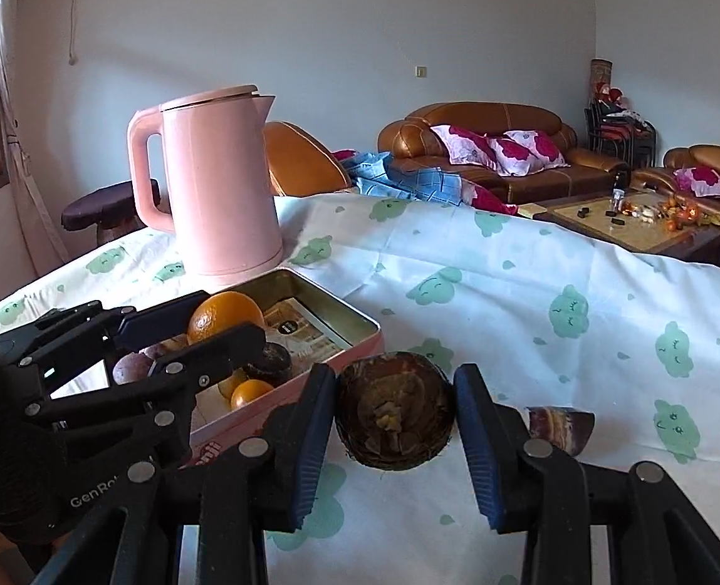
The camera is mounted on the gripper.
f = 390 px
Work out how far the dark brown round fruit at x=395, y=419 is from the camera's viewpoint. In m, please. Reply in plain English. Approximately 0.102 m.
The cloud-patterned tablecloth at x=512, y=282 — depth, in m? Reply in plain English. Around 0.390 m.
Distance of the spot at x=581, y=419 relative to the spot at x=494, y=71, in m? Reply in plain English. Roughly 3.496 m in a straight line.
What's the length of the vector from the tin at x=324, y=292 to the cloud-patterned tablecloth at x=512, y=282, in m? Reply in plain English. Estimated: 0.203 m.
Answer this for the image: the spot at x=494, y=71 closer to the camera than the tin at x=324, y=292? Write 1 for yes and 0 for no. 0
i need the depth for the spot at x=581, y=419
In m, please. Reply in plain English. Roughly 0.201 m from the viewpoint.
